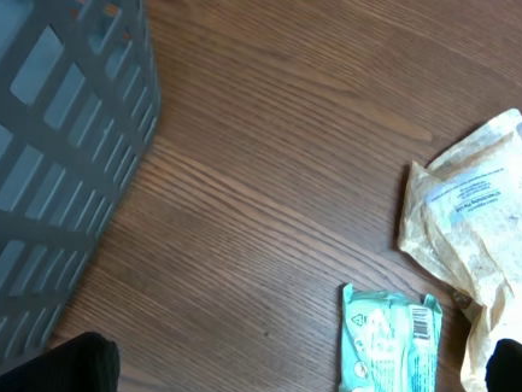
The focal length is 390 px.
Q: Comparing the grey basket at [35, 89] with the teal packet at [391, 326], which one lies closer to the fingertips of the gripper?
a. the teal packet b. the grey basket
A: b
Q: Looking at the frame, which way is the teal packet from the beige pouch, up or down?
a. up b. down
A: b
Q: Moving the gripper left: does that take it toward the beige pouch?
a. No b. Yes
A: a
Q: The beige pouch is fixed in place. Closer to the camera or farther from it: which way does the grey basket at [35, 89] have to go to reach it?
a. farther b. closer
A: a
